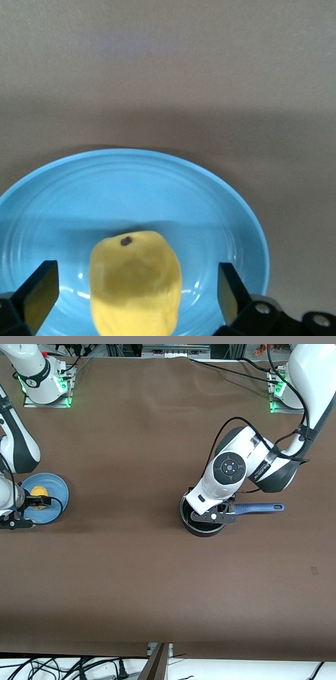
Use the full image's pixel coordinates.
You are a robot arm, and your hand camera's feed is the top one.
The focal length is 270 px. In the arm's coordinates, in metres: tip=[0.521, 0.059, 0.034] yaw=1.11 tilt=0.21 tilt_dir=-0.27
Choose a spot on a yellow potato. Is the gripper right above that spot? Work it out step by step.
Yellow potato: at (134, 280)
Where the gripper would land: (140, 267)
Offset right in the picture ≈ -0.003 m
Offset up in the picture ≈ 0.000 m
Picture right, in the arm's axes = (cos(yaw), sin(yaw)) = (cos(1.11), sin(1.11)) = (0.445, 0.896)
Picture up, in the arm's axes = (-sin(yaw), cos(yaw)) = (-0.896, 0.445)
Move = offset right * picture right + offset up * picture up = -0.003 * (0.445, 0.896) + 0.000 * (-0.896, 0.445) = (-0.001, -0.003) m
Target = tip + move = (0.521, 0.059) + (-0.001, -0.003) = (0.520, 0.056) m
Distance to move = sqrt((-0.001)^2 + (-0.003)^2) = 0.003 m
Lined up (within 0.02 m)? 0.003 < 0.02, so yes
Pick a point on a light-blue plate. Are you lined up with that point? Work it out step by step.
Light-blue plate: at (74, 203)
Where the gripper would land: (140, 267)
Offset right in the picture ≈ -0.045 m
Offset up in the picture ≈ 0.029 m
Picture right, in the arm's axes = (cos(yaw), sin(yaw)) = (cos(1.11), sin(1.11)) = (0.445, 0.896)
Picture up, in the arm's axes = (-sin(yaw), cos(yaw)) = (-0.896, 0.445)
Move = offset right * picture right + offset up * picture up = -0.045 * (0.445, 0.896) + 0.029 * (-0.896, 0.445) = (-0.046, -0.027) m
Target = tip + move = (0.521, 0.059) + (-0.046, -0.027) = (0.475, 0.032) m
Distance to move = sqrt((-0.046)^2 + (-0.027)^2) = 0.053 m
Lined up (within 0.02 m)? 0.053 >= 0.02, so no
